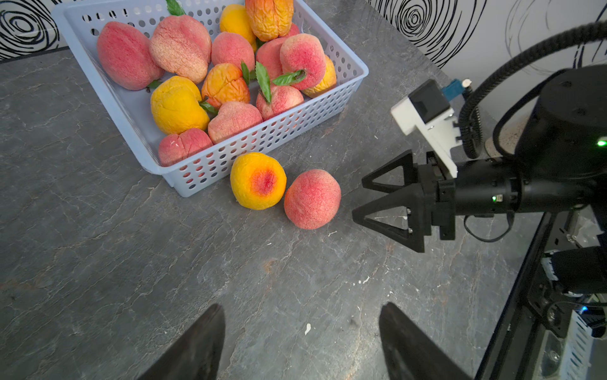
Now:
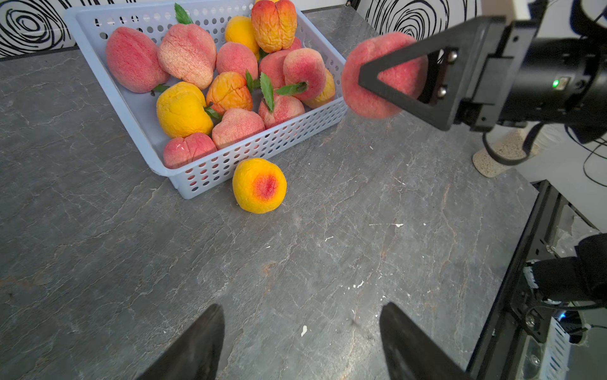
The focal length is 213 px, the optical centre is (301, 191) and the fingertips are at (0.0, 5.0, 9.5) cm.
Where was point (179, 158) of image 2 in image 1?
[174, 155]
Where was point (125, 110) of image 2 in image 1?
[117, 108]
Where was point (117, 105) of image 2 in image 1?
[108, 104]
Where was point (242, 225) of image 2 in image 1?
[242, 222]
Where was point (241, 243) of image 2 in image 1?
[241, 241]
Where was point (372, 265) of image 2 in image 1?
[378, 260]
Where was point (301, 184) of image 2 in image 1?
[303, 178]
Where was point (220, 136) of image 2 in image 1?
[216, 131]
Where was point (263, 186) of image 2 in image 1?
[261, 181]
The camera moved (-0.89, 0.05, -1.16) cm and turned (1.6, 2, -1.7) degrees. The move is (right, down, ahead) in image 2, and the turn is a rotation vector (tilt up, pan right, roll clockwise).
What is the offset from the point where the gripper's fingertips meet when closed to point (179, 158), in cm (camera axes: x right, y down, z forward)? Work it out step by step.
In image 1: (174, 155)
Lens distortion: small
With the camera's turn undone = (174, 155) rotated by (-1.6, -2, 1.7) degrees = (165, 156)
Parallax in x = 165 - 179 = -14 px
Pixels from centre = 165 - 301 = -136 px
Depth = (focal length × move right - pixels from centre × move ahead) / parallax = (213 × (-0.89) - (-136) × (-1.16)) / (-14) = (-189.57 - 157.76) / (-14) = -347.33 / (-14) = 24.8 cm
Right of the camera ≈ -14.2 cm
Down from the camera ≈ -3.7 cm
Offset = (right, down, depth) - fingertips = (-14.2, -3.7, 24.8) - (0.0, 5.0, 9.5) = (-14.2, -8.7, 15.3) cm
Is that point where the fingertips would close? no
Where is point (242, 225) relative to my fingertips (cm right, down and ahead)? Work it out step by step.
In image 1: (242, 222)
Lens distortion: small
With the camera's turn undone = (242, 222) rotated by (-1.6, -2, 1.7) degrees = (233, 227)
Parallax in x = 233 - 242 = -9 px, too small to triangulate
Estimated depth ≈ 29.2 cm
Right of the camera ≈ -8.1 cm
Down from the camera ≈ 4.4 cm
Offset = (right, down, depth) - fingertips = (-8.1, 4.4, 29.2) - (0.0, 5.0, 9.5) = (-8.1, -0.6, 19.7) cm
Is that point where the fingertips would close? no
